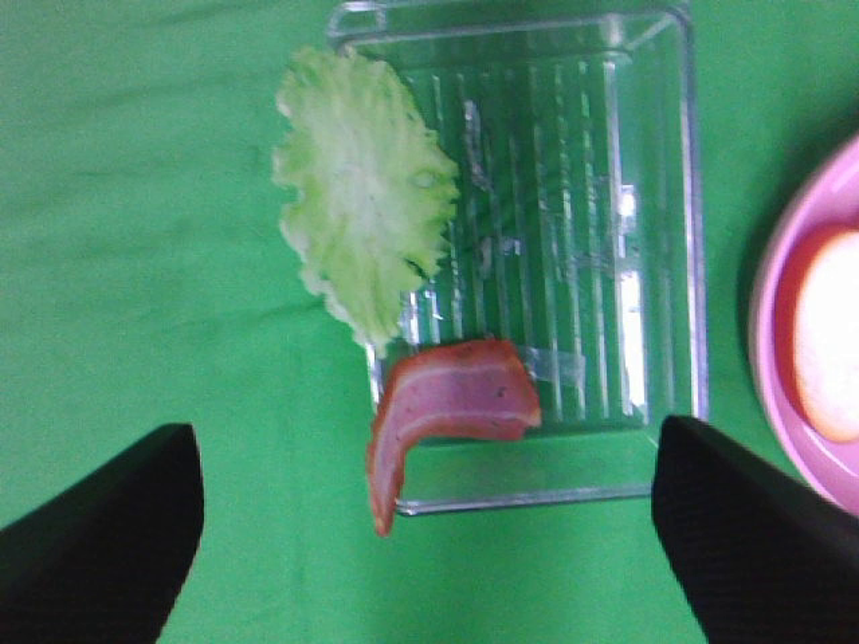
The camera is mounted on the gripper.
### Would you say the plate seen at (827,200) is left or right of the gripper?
right

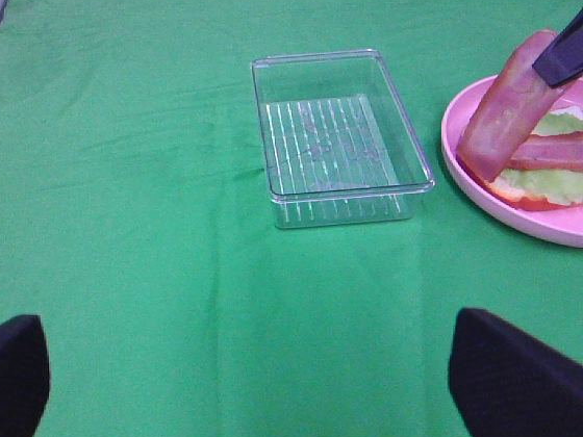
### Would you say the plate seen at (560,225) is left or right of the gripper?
right

